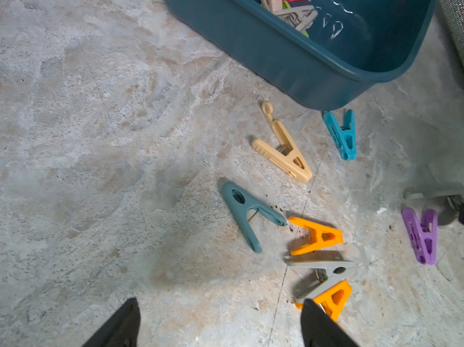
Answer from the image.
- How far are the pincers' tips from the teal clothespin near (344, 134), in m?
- 0.189 metres
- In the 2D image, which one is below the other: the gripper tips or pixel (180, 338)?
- Pixel (180, 338)
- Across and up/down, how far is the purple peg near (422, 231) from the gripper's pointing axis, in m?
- Right 0.190 metres and down 0.044 metres
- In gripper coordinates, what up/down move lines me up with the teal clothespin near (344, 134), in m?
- Up 0.030 metres
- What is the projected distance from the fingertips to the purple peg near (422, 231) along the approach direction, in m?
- 0.099 metres
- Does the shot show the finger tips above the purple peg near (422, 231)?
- No
